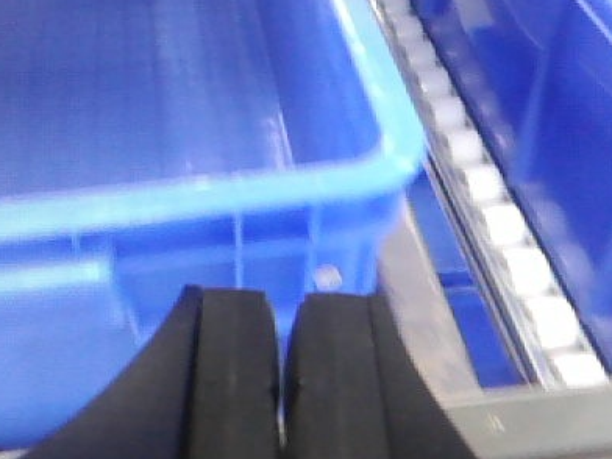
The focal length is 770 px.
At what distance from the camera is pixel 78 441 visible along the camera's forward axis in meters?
0.082

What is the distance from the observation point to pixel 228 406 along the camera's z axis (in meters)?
0.095

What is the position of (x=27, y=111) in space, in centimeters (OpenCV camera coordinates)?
(-19.2, -8.1, 51.6)

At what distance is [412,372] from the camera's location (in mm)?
104

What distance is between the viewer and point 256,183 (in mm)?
256

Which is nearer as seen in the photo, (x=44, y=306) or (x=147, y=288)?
(x=44, y=306)

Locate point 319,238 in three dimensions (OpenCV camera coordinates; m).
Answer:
(0.005, 0.003, 0.284)

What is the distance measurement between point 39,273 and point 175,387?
0.174 metres

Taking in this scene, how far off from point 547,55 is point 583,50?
0.039 metres

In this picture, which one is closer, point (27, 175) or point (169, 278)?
point (169, 278)

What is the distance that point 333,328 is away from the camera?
11.2 centimetres

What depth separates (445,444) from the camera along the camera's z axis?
0.296 feet

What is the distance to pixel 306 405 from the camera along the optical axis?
9.5 cm

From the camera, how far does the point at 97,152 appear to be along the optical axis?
19.44 inches

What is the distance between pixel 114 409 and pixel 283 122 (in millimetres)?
440

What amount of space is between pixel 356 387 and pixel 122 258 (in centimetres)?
17.9

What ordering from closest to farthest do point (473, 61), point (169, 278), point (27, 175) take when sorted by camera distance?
1. point (169, 278)
2. point (27, 175)
3. point (473, 61)

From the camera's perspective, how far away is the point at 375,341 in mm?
111

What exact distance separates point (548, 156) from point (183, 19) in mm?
307

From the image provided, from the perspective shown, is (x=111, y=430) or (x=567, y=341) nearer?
(x=111, y=430)

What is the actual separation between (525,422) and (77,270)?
0.236 metres

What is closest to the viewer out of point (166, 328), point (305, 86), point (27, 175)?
point (166, 328)

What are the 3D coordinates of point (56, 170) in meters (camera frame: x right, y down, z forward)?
(-0.158, -0.037, 0.481)
